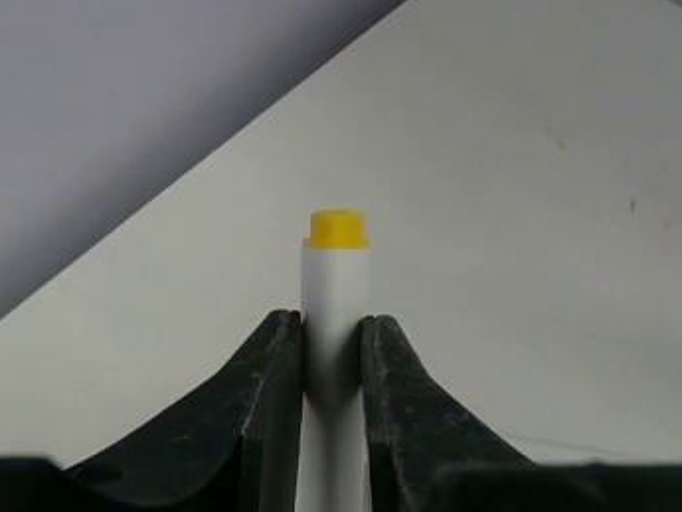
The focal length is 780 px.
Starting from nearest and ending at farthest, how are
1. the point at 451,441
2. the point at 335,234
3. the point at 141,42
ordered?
the point at 451,441
the point at 335,234
the point at 141,42

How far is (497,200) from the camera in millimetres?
408

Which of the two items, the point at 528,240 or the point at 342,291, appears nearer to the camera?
the point at 342,291

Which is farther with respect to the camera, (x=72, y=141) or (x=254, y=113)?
(x=254, y=113)

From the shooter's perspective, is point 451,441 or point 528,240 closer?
point 451,441

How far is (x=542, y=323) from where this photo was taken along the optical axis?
1.241 ft

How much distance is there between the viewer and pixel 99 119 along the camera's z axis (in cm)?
36.5

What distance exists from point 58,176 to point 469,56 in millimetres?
238

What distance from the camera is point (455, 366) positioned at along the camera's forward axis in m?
0.368

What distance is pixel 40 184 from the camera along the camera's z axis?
0.365 m

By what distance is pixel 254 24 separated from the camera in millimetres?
406

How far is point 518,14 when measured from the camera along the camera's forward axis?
463 millimetres

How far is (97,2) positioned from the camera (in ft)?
1.038

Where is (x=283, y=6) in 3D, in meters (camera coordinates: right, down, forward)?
(-0.031, -0.134, 0.416)

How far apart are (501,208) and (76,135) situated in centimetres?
21.4

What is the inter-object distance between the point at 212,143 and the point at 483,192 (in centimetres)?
16.0

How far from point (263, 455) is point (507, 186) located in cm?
34.5

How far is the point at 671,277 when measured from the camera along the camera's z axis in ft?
1.281

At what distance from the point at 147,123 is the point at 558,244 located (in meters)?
0.220

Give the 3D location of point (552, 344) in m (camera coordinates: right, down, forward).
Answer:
(0.103, 0.043, 0.374)

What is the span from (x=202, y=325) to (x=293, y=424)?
26.2cm

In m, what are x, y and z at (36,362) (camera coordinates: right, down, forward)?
(-0.143, 0.050, 0.368)

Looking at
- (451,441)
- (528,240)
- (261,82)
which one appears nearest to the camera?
(451,441)
